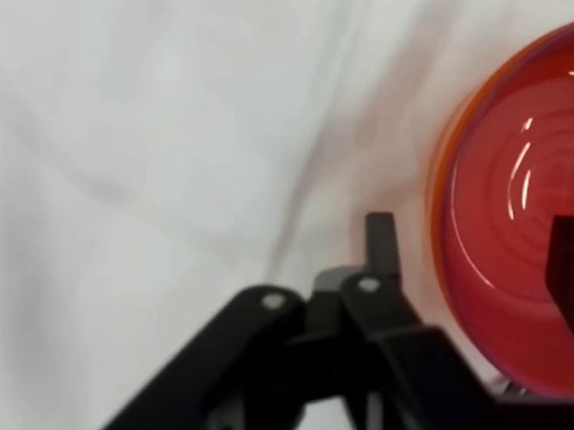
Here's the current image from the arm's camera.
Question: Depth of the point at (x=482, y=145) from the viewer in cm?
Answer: 20.1 centimetres

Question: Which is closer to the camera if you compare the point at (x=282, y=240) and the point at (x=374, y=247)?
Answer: the point at (x=374, y=247)

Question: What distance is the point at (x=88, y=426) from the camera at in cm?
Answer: 23.0 centimetres

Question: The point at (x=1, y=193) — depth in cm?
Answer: 21.0 centimetres

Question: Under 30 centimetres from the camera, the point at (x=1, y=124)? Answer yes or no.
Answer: yes

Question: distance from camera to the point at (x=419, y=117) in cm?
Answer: 21.0 centimetres

